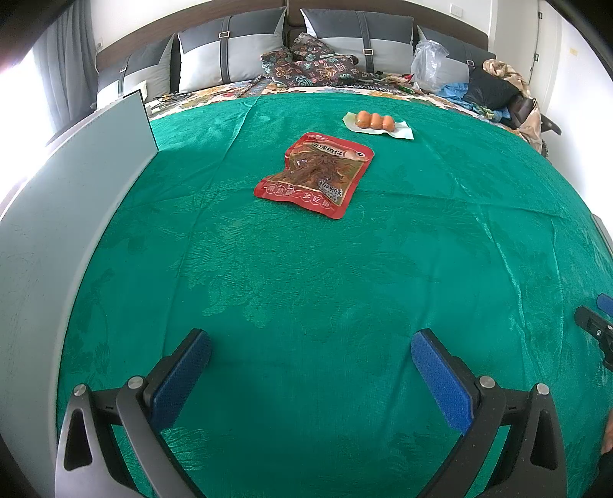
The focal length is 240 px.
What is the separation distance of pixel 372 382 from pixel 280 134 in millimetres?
261

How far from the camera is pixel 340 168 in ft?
0.615

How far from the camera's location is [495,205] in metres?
0.177

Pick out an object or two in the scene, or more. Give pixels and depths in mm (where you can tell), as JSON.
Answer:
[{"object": "red snack packet", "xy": [314, 174], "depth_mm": 176}, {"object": "pillows", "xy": [229, 57]}, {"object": "grey panel", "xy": [57, 229]}, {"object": "clear plastic bag", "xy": [428, 61]}, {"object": "green cloth", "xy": [306, 268], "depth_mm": 135}]

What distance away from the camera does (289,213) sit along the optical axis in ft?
0.535

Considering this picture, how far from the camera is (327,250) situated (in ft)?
0.469

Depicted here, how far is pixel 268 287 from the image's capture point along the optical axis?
0.128 meters

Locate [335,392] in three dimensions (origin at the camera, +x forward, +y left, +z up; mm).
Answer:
(95, -12, -59)

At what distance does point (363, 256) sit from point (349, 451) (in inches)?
4.24

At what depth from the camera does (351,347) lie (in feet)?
0.354

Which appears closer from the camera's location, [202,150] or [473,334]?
[473,334]

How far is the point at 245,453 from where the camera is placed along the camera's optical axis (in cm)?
7.7

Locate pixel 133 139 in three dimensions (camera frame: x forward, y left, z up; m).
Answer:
(0.189, 0.206, 0.144)

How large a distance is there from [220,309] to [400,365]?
3.85 inches

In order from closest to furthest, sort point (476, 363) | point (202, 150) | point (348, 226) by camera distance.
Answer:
point (476, 363) → point (348, 226) → point (202, 150)

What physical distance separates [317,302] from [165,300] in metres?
0.091

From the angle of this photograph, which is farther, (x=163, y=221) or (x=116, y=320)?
(x=163, y=221)

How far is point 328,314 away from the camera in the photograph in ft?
0.389
